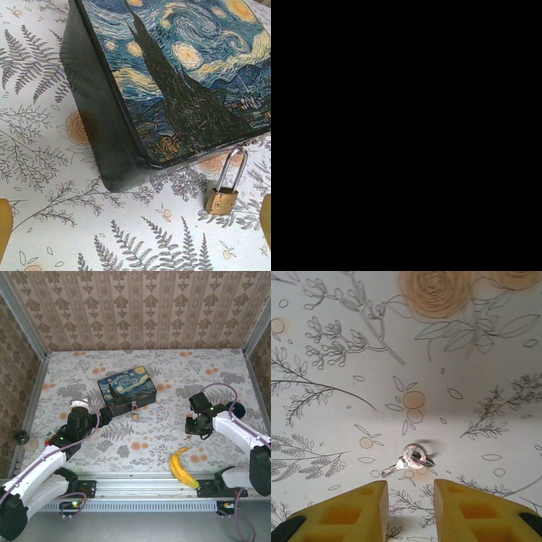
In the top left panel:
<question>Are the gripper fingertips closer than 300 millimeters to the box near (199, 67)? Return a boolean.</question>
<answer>true</answer>
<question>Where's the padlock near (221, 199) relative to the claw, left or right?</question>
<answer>My answer: right.</answer>
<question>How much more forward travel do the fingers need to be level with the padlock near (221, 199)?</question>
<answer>119 millimeters or so.</answer>
